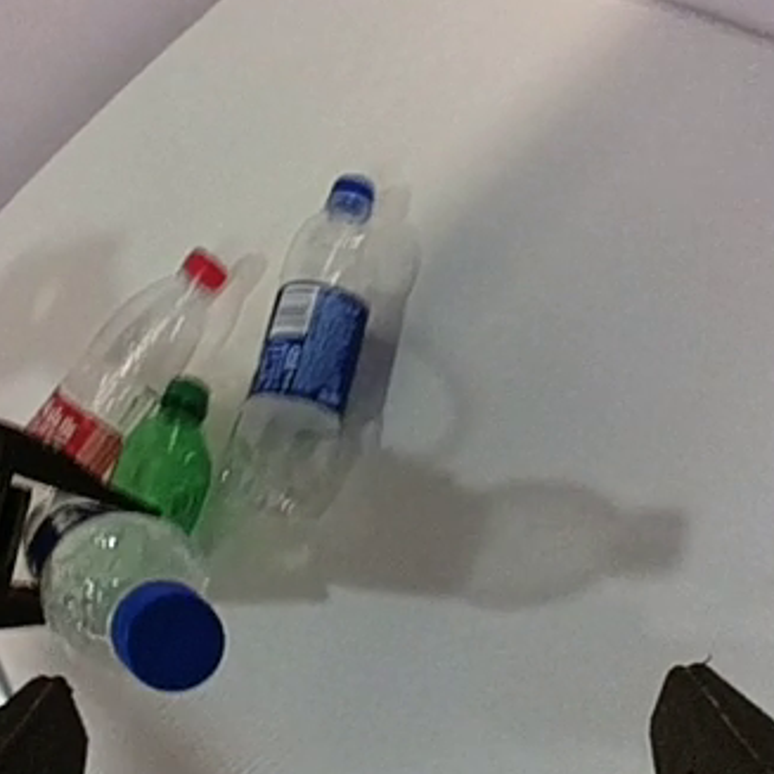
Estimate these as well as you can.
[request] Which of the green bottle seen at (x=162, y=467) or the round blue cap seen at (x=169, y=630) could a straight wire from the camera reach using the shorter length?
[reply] The round blue cap.
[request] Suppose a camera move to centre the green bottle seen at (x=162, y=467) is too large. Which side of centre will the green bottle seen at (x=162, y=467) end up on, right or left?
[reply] Right.
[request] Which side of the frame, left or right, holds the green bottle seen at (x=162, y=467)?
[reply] Left.
